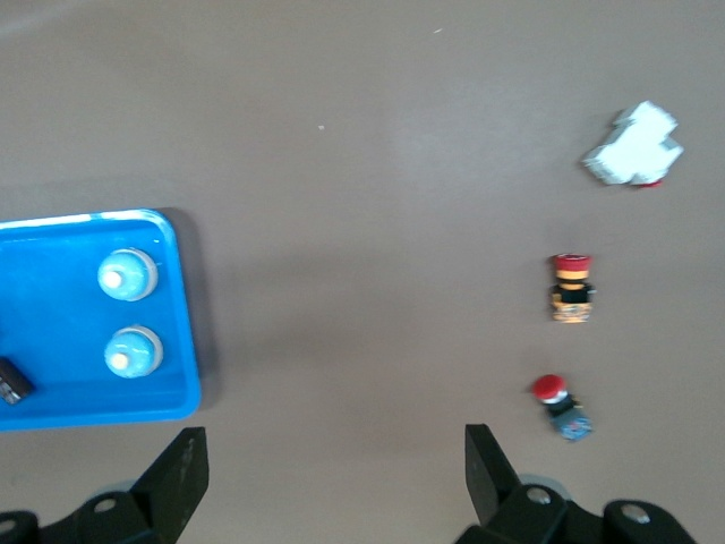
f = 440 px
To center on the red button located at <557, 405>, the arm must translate right.
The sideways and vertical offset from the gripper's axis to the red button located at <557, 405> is 246 millimetres to the right and 140 millimetres down.
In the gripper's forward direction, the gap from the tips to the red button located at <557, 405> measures 345 millimetres.
